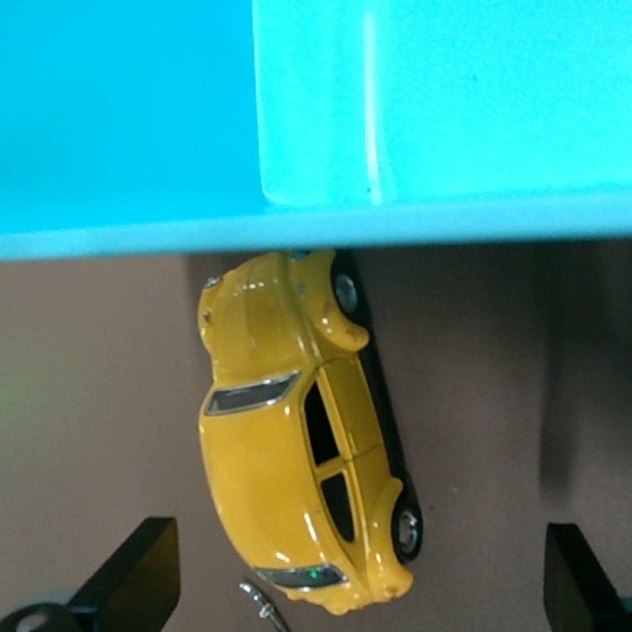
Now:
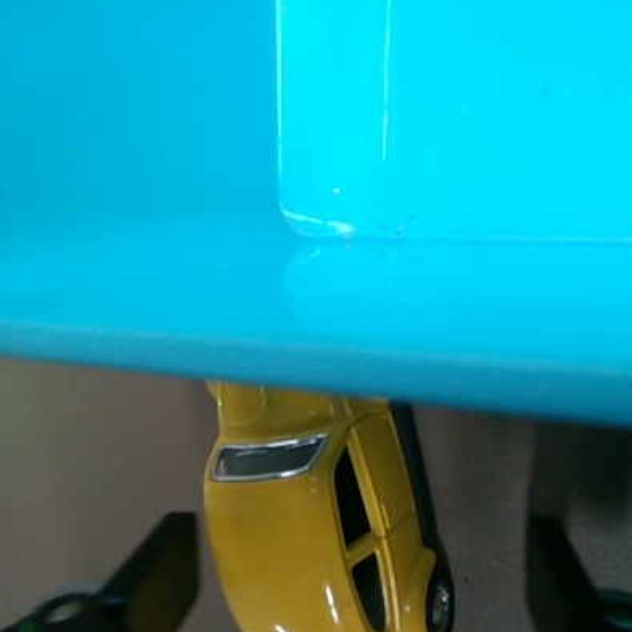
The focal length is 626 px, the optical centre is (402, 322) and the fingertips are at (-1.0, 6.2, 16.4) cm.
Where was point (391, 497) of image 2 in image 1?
[358, 428]
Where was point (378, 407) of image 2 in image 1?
[348, 353]
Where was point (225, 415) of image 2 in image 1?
[218, 366]
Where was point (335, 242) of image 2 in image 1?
[306, 210]
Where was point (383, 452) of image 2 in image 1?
[351, 391]
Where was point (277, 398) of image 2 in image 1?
[259, 344]
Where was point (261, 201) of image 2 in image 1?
[240, 179]
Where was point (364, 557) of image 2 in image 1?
[332, 475]
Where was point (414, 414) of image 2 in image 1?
[382, 364]
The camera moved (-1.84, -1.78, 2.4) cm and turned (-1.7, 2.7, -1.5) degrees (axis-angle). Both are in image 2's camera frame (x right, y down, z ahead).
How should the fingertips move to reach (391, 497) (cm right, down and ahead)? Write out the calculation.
Same point in image 1: (358, 428)
Lens distortion: small
Without the rotation = (358, 428) rotated by (1.7, -2.7, 1.5) degrees = (326, 408)
Parallax in y = 408 - 497 = -89 px
Pixels from centre = 408 - 322 = 86 px
Depth = (focal length * move down - pixels from centre * move ahead) / parallax = (626 * (-1.78) - 86 * 2.4) / (-89) = (-1114.28 - 206.4) / (-89) = -1320.68 / (-89) = 14.8 cm
Right of the camera = (x - centre x) * depth / focal length = (391 - 402) * 14.8 / 626 = -0.3 cm
Down from the camera = (y - centre y) * depth / focal length = (497 - 322) * 14.8 / 626 = 4.1 cm
Offset = (right, down, depth) - fingertips = (-0.3, 4.1, 14.8) - (-1.0, 6.2, 16.4) = (0.7, -2.1, -1.6) cm
If I closed now, would that point be between the fingertips? no
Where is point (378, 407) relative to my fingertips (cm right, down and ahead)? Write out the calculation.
Same point in image 1: (348, 353)
Lens distortion: small
Without the rotation = (348, 353) rotated by (1.7, -2.7, 1.5) degrees = (318, 333)
Parallax in y = 333 - 407 = -74 px
Pixels from centre = 333 - 322 = 11 px
Depth = (focal length * move down - pixels from centre * move ahead) / parallax = (626 * (-1.78) - 11 * 2.4) / (-74) = (-1114.28 - 26.4) / (-74) = -1140.68 / (-74) = 15.4 cm
Right of the camera = (x - centre x) * depth / focal length = (378 - 402) * 15.4 / 626 = -0.6 cm
Down from the camera = (y - centre y) * depth / focal length = (407 - 322) * 15.4 / 626 = 2.1 cm
Offset = (right, down, depth) - fingertips = (-0.6, 2.1, 15.4) - (-1.0, 6.2, 16.4) = (0.4, -4.1, -1.0) cm
If I closed now, would that point be between the fingertips? no
